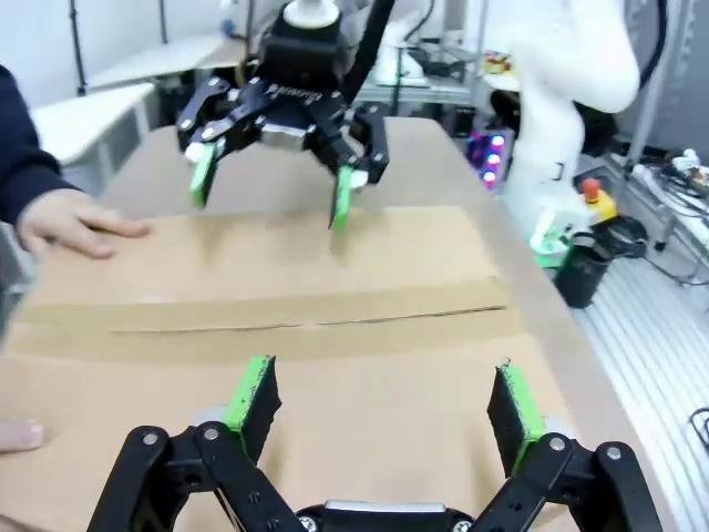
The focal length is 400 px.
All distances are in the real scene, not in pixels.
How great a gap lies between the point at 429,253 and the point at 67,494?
0.861 ft

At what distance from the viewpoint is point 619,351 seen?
1.700 ft

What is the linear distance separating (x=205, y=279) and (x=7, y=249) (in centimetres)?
144.1

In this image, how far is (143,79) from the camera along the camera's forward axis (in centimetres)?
131.1

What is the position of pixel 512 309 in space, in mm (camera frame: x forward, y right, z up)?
(237, 98, -24)

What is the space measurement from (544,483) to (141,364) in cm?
20.1

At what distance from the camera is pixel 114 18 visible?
1921 mm

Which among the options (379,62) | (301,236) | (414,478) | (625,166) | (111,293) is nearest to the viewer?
(414,478)

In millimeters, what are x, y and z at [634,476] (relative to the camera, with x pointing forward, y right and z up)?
(71, 67, -49)

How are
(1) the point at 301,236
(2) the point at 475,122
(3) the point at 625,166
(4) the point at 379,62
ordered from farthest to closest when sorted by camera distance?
(2) the point at 475,122, (4) the point at 379,62, (3) the point at 625,166, (1) the point at 301,236

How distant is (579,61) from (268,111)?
0.47 meters

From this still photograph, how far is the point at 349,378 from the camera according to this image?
19.9 cm

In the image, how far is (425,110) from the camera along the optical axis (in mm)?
1545

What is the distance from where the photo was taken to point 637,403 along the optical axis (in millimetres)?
437

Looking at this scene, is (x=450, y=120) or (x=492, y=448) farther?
(x=450, y=120)

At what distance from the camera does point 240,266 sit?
0.26m

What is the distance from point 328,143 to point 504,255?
0.911 feet

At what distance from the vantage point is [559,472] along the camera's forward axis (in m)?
0.08

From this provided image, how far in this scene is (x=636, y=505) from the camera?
6.2cm

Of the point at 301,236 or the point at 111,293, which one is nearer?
the point at 111,293

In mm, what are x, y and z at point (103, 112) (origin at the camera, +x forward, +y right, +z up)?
(892, -691, 438)

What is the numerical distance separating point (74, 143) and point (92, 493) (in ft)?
2.93

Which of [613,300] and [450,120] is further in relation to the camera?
[450,120]
